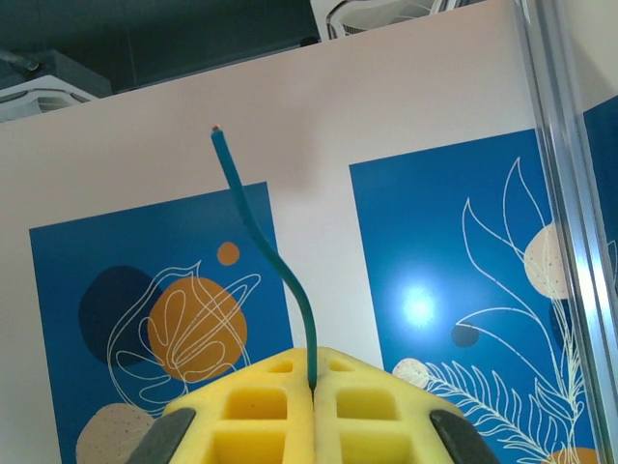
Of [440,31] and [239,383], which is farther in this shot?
[440,31]

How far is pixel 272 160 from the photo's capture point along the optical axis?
22.15 inches

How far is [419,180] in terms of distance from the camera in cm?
52.8

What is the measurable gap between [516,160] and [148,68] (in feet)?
10.71

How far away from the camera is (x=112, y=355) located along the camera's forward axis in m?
0.60

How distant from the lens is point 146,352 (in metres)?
0.59

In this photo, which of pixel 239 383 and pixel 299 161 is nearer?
pixel 239 383

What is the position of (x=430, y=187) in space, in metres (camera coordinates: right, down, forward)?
(0.171, -0.062, 0.526)

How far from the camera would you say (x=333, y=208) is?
0.55m

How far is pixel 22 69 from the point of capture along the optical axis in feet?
8.77

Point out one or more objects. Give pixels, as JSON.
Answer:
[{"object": "blue-grey cable", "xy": [259, 236]}]

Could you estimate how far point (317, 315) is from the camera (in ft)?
1.81

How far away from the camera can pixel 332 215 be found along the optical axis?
0.55m

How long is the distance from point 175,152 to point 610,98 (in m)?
0.56

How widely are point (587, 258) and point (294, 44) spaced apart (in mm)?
2857

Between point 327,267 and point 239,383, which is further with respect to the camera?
point 327,267

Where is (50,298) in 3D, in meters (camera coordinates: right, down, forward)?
(-0.423, 0.109, 0.620)

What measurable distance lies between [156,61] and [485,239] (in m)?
3.26
